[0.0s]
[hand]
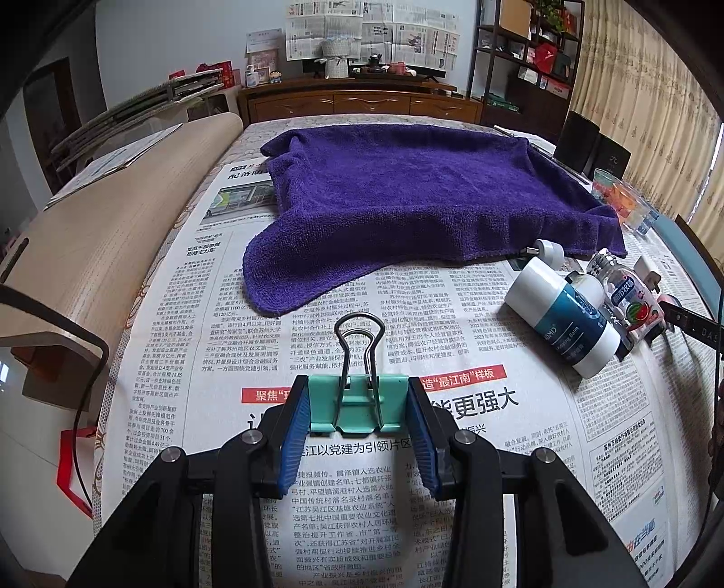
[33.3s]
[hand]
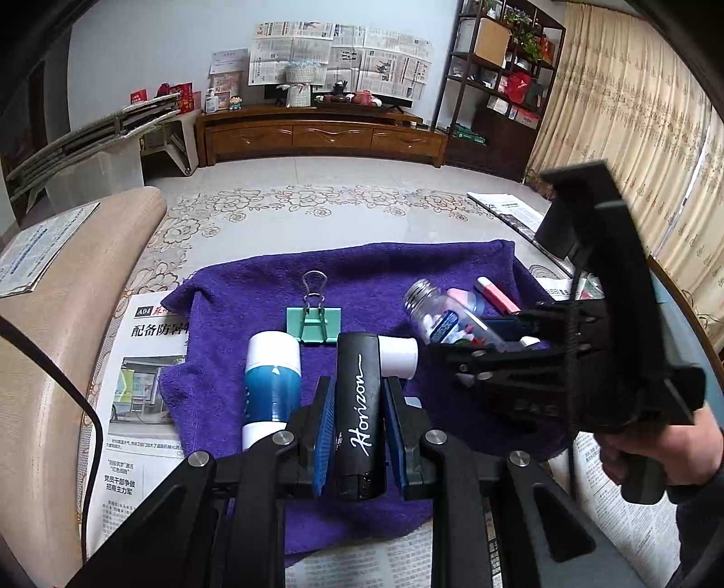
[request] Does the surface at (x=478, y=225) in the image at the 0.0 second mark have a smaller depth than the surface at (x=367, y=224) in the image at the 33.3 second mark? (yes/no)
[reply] yes
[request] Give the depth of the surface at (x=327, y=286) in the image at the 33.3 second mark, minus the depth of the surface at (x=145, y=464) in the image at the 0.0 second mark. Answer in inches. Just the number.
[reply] 5.8
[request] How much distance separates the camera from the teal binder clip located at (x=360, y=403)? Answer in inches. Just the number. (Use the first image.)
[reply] 4.2
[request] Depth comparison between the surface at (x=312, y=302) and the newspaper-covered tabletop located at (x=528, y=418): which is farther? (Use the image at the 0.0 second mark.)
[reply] surface at (x=312, y=302)
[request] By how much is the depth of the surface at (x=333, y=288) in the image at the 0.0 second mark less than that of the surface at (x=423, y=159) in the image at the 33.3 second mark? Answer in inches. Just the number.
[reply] 67.3
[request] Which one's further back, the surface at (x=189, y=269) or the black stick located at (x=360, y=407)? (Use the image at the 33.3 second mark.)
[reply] surface at (x=189, y=269)
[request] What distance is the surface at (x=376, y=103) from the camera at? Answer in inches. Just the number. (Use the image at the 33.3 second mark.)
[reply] 58.4
